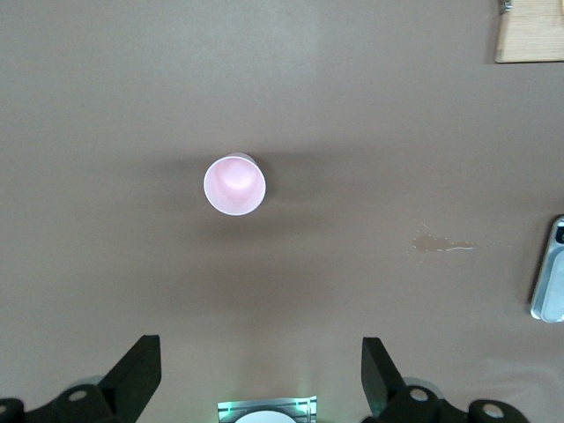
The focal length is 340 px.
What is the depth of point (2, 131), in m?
0.456
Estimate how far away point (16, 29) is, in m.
0.416
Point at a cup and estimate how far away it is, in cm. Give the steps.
Location: (234, 184)
Opposite edges: (204, 185), (265, 185)
Span in pixels = 265 - 204 = 61 px
Real span ≈ 8.3 cm
Distance from the camera = focal length · real span / span in pixels = 340 · 8.3 / 61 = 46.3 cm
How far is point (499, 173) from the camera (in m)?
0.537
